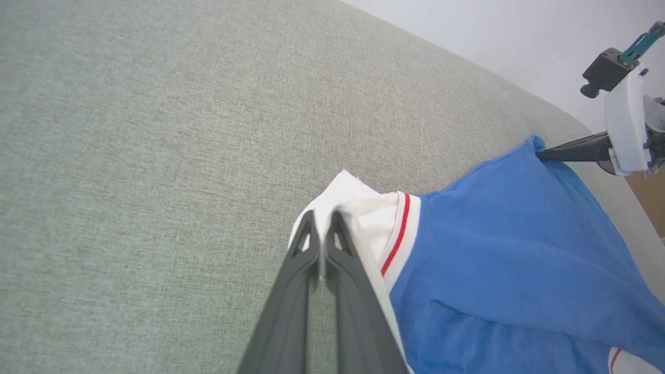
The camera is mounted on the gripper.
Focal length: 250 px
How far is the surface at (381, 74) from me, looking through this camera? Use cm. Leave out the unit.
26

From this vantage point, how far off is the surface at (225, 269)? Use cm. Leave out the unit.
15

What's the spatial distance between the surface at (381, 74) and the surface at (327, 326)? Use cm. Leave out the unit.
24

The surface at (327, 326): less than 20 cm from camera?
yes

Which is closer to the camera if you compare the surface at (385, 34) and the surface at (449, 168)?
surface at (449, 168)

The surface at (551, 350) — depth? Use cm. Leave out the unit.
20

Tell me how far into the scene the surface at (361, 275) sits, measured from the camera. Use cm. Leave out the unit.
7

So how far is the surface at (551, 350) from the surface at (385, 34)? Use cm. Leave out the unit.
38

